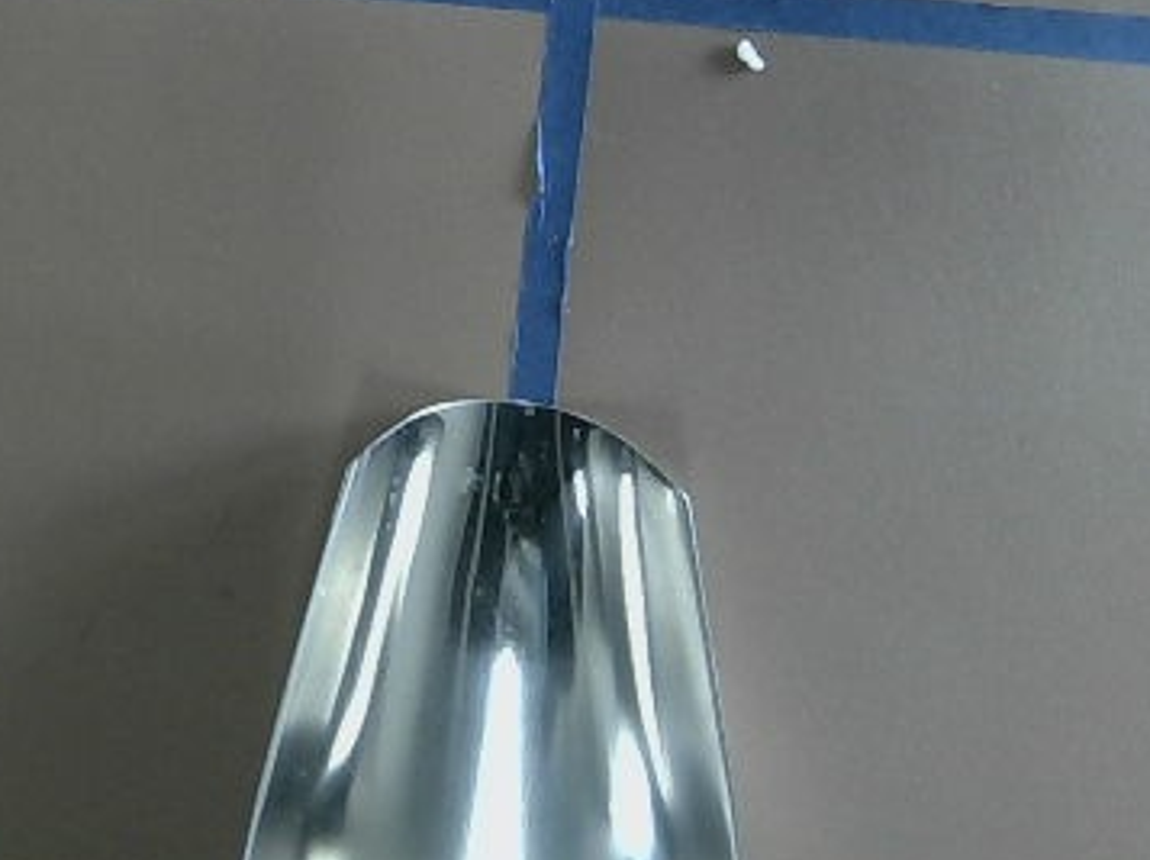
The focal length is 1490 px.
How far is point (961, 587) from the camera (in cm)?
31.9
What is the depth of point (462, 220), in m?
0.324
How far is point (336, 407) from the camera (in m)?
0.327
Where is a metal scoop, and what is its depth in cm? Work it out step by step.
Pixel: (488, 832)
Edge pixels: (278, 716), (716, 716)
Size in the image = 716 - 278 = 438 px
Actual size: about 8.9 cm
Distance from the camera = focal length * actual size / size in the image = 1490 * 8.9 / 438 = 30.3 cm
